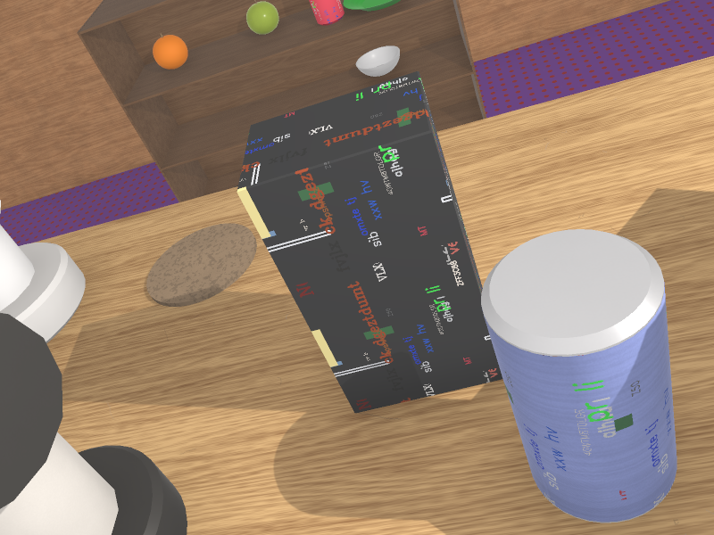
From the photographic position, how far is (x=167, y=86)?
159.9 centimetres

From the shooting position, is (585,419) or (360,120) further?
(360,120)

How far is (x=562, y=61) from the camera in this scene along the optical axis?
101.51 inches

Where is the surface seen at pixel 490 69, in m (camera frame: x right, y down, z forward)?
(0.522, -0.777, 2.723)

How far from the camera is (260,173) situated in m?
0.310

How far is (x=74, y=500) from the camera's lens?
33.2 centimetres

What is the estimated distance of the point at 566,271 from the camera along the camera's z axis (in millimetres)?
262

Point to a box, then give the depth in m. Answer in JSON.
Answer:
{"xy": [372, 242], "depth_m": 0.325}

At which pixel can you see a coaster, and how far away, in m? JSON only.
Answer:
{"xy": [202, 265], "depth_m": 0.569}

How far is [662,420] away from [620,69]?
2396 mm

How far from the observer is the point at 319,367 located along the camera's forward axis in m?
0.442

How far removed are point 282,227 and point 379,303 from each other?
66 millimetres

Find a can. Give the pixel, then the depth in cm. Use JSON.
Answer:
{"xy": [587, 370], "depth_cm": 24.2}

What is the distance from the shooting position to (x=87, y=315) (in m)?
0.577

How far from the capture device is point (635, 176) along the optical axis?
18.96 inches

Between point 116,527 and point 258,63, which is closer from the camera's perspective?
point 116,527

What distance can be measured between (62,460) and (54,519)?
0.026 metres

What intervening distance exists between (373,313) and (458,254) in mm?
55

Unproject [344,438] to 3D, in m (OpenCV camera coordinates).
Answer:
(-0.007, 0.097, 0.394)

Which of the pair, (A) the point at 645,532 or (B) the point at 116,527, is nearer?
(A) the point at 645,532
